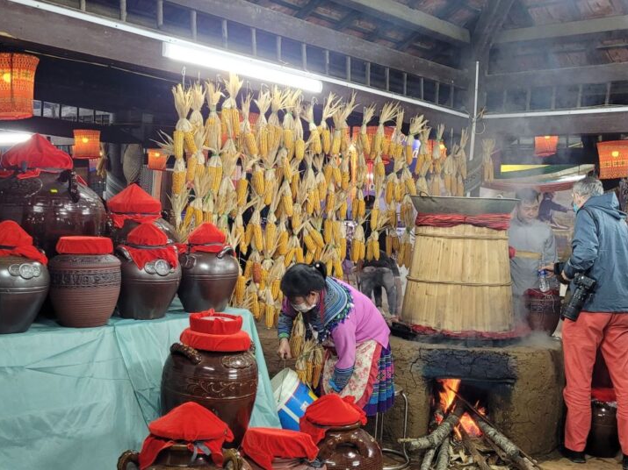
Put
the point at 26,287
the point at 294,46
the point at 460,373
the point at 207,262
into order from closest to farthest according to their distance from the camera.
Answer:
the point at 26,287 → the point at 207,262 → the point at 460,373 → the point at 294,46

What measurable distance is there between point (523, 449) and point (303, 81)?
322cm

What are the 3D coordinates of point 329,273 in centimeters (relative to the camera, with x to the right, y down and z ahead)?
(13, 31, 570)

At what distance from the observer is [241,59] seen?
4.94 meters

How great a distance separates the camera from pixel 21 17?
155 inches

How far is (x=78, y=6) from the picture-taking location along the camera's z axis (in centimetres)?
425

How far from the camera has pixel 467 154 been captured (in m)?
7.34

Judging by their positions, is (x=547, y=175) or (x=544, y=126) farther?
(x=547, y=175)

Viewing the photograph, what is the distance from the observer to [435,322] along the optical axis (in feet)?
16.6

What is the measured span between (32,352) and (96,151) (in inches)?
307

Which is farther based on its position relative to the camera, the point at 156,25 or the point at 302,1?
the point at 302,1

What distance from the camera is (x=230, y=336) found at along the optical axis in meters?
3.29

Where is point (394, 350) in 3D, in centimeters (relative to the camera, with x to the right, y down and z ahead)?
(58, 83, 495)

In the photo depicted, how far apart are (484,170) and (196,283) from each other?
4.11 meters

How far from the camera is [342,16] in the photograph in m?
6.07

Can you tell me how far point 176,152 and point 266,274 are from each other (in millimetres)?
1142

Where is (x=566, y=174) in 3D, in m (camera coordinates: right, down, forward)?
(4.72, -1.13, 12.66)

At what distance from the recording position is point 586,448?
5.08 metres

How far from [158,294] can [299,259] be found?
5.90 ft

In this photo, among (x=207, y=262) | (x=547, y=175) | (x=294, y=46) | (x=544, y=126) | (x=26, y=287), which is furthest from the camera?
(x=547, y=175)

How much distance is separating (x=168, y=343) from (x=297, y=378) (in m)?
0.89

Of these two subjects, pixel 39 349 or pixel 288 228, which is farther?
pixel 288 228

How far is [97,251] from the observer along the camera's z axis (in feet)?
11.5
